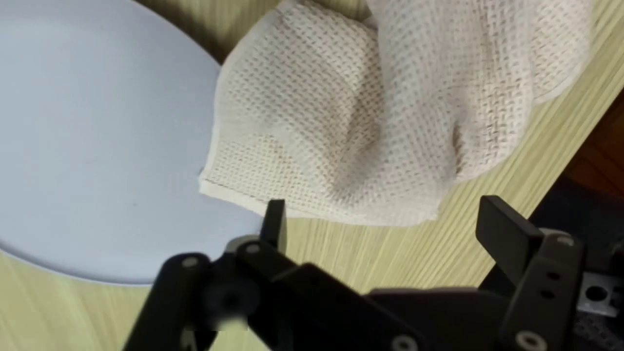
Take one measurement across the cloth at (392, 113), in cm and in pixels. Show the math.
Physical size ≈ 19.8 cm
Edge pixels: (214, 113), (530, 113)
Size in pixels = 530 − 214 = 316 px
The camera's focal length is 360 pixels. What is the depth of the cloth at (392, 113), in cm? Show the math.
Distance = focal length × physical size ÷ size in pixels = 360 × 19.8 ÷ 316 = 22.6 cm
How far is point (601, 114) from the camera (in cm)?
26.3
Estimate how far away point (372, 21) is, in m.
0.213
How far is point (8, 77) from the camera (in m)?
0.226
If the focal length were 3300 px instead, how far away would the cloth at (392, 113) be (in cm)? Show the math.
Distance = focal length × physical size ÷ size in pixels = 3300 × 19.8 ÷ 316 = 206.8 cm
